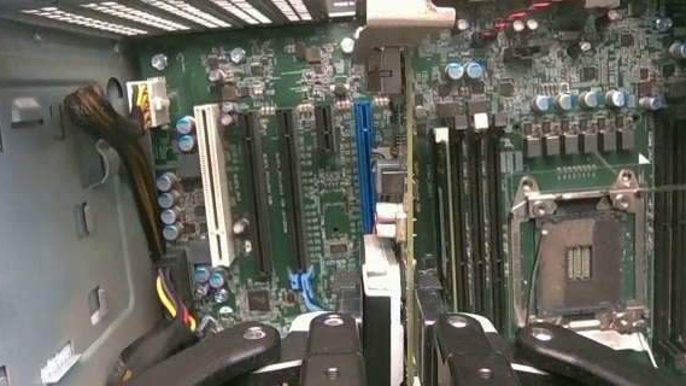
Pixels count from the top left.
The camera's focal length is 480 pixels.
If the robot picked up the motherboard located at (x=552, y=87) and carried it over to the gpu, would it move up or down in the image?
(A) up
(B) down
Answer: (B)
Which side of the image would the gpu move toward on its way to the empty processor socket, the left or the right?
(A) left
(B) right
Answer: (B)
If the robot picked up the motherboard located at (x=552, y=87), would it need to carry it left or right to reach the gpu?
(A) right
(B) left
Answer: (B)
If the motherboard located at (x=552, y=87) stays put, does the gpu need a nudge closer to the camera or farther from the camera to meet it?
(A) closer
(B) farther
Answer: (B)
